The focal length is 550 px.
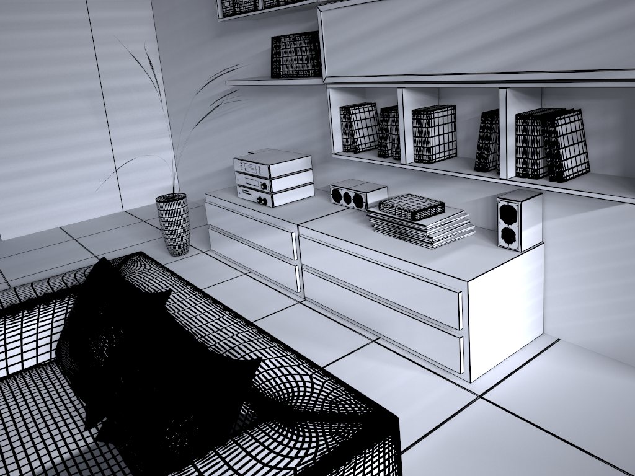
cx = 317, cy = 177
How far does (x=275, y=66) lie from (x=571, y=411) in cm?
243

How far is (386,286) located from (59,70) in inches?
150

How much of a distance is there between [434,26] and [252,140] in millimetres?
2266

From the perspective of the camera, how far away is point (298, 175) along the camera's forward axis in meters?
3.44

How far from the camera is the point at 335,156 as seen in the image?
306 centimetres

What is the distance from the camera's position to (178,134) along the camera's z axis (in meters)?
5.42

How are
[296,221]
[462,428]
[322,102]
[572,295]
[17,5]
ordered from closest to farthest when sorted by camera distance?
[462,428], [572,295], [296,221], [322,102], [17,5]

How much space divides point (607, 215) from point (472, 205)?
2.15ft

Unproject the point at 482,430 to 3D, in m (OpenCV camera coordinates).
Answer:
(0.59, 0.91, 1.96)

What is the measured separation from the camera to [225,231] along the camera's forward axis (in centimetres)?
376

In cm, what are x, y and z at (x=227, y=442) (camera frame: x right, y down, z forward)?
(-20, 59, 121)

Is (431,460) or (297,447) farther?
(431,460)

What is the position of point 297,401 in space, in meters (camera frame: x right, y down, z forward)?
(-0.05, 0.55, 1.34)

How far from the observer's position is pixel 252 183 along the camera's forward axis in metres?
3.49

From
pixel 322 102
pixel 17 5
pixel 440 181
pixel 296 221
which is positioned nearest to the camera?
pixel 440 181

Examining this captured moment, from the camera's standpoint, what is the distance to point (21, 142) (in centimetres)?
475

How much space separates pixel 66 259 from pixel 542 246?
11.1 feet

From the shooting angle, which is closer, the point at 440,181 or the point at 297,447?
the point at 297,447

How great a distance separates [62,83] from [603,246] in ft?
14.7

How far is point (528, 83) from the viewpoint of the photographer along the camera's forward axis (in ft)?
6.73

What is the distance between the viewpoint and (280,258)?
3.21m

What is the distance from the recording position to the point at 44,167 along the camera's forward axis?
16.0 feet
